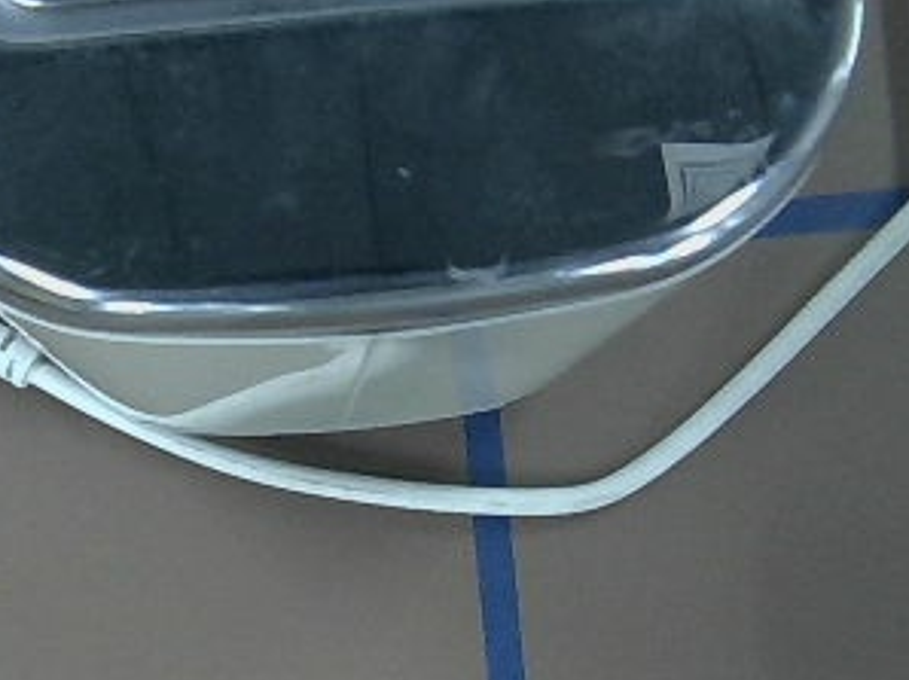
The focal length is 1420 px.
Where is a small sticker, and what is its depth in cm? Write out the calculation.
Location: (709, 169)
Edge pixels: (671, 182), (756, 175)
Size in pixels = sqrt((756 - 671)^2 + (182 - 175)^2) = 85 px
Actual size ≈ 1.2 cm
Depth = focal length * actual size / size in pixels = 1420 * 1.2 / 85 = 20.0 cm
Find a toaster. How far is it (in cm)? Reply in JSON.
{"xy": [352, 138], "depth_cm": 20.4}
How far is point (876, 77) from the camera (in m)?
0.384
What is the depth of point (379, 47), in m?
0.204
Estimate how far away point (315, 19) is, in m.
0.204
